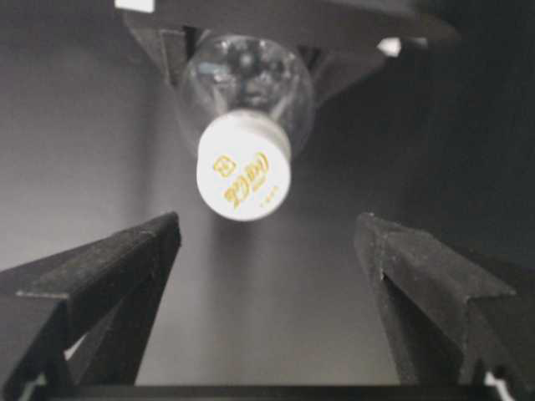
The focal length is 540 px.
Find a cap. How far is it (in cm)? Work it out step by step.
Location: (244, 173)
Opposite edges: (243, 110), (243, 220)
Span in pixels = 220 − 110 = 110 px
Actual span ≈ 3.8 cm
Distance from the camera = focal length × actual span / span in pixels = 540 × 3.8 / 110 = 18.7 cm
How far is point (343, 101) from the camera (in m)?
0.365
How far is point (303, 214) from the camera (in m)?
0.397
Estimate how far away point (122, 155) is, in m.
0.378
